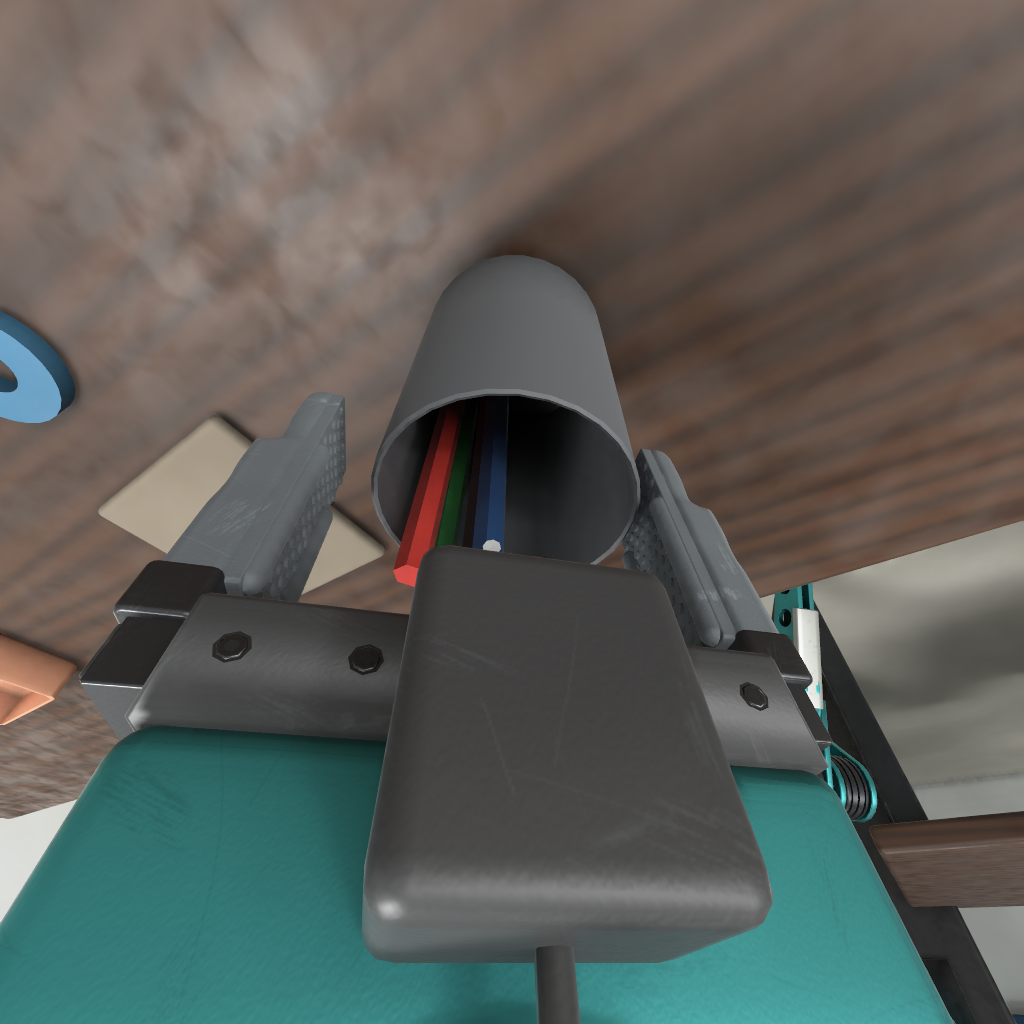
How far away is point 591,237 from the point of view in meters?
0.187

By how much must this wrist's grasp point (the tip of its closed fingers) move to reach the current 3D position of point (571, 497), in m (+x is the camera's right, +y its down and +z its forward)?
(0.031, 0.012, 0.030)

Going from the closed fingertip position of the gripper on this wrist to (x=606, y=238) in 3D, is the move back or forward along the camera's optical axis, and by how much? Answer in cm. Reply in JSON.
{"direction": "forward", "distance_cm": 3.0}

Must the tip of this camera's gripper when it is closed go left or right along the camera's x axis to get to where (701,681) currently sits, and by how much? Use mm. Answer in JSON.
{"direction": "right", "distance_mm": 37}

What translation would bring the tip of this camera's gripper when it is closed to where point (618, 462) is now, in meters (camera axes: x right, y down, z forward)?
(0.043, 0.001, 0.004)

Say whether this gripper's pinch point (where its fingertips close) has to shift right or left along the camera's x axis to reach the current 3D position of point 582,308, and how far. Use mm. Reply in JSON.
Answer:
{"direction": "right", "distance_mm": 33}

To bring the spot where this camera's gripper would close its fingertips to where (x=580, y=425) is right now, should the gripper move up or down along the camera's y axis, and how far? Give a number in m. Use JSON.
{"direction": "up", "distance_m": 0.021}

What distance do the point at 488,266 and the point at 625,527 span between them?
0.386ft

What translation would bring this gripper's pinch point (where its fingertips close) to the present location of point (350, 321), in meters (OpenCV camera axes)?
(-0.067, -0.069, 0.057)

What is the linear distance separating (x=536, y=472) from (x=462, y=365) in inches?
3.59

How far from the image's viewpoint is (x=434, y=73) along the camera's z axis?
0.155 metres

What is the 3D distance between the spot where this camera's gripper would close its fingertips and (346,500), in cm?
16.7

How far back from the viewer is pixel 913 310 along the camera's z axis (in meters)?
0.203

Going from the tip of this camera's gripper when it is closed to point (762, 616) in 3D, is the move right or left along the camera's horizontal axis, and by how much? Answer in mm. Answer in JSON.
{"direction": "right", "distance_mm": 63}

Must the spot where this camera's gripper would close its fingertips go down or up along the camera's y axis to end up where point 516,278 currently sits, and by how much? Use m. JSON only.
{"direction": "up", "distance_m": 0.067}

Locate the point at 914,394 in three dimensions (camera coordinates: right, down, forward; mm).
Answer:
(199, -58, 231)

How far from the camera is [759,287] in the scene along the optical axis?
0.198m

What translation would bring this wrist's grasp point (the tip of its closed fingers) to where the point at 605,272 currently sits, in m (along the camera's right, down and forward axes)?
(0.046, -0.083, 0.039)

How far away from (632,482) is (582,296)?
9.5 centimetres

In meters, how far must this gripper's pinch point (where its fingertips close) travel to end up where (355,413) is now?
0.124
